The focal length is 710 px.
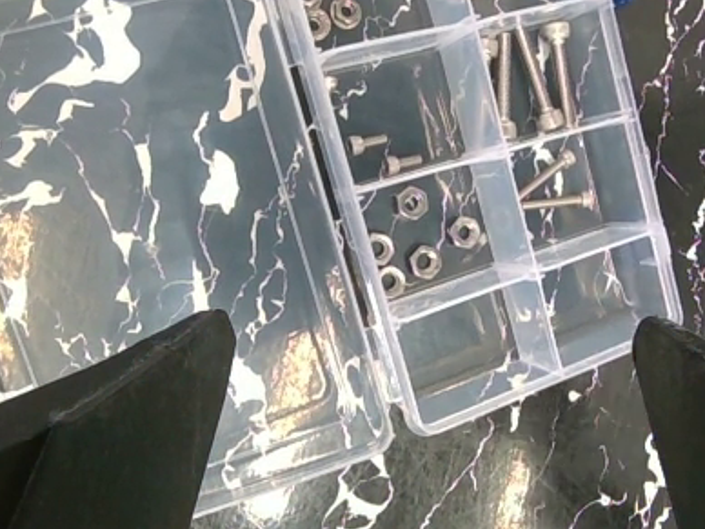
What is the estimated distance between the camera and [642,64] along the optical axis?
33.2 cm

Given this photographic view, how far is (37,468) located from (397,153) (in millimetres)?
238

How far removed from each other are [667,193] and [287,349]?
7.97 inches

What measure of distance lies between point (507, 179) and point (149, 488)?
8.00 inches

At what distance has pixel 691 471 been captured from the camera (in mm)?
114

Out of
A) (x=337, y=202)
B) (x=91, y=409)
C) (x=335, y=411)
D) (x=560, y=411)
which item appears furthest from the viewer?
(x=560, y=411)

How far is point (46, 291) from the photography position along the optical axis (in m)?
0.28

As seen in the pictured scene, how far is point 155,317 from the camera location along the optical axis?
0.943ft

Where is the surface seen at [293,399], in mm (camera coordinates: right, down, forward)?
(-24, 56, 302)

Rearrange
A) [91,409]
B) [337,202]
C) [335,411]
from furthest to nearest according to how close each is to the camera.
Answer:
[335,411] > [337,202] > [91,409]

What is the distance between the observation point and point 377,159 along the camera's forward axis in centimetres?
30.2

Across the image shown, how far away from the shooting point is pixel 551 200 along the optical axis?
0.32 metres

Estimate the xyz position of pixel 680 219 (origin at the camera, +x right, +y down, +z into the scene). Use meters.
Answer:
(0.167, -0.023, 0.343)

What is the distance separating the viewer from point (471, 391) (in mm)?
306

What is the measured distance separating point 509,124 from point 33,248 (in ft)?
0.65

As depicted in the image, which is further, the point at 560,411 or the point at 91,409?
the point at 560,411

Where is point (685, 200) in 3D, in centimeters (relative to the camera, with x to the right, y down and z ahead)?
(17.0, -3.3, 34.3)

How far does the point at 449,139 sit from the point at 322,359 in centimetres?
11.0

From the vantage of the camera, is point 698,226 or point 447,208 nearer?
point 447,208

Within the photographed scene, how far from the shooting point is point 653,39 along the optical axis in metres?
0.33

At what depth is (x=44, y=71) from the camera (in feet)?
0.89

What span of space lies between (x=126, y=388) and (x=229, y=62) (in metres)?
0.21
